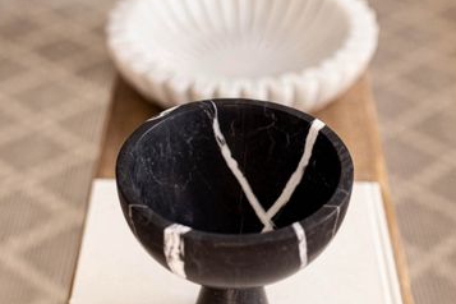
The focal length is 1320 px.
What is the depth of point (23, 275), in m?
1.463
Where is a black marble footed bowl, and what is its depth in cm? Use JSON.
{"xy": [234, 205], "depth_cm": 98.4}
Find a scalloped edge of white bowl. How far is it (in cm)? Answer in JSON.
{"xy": [262, 87], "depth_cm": 114.9}
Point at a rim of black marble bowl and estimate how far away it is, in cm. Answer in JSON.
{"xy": [240, 238], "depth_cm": 84.7}
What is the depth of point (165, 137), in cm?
95.5
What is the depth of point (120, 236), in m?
1.058
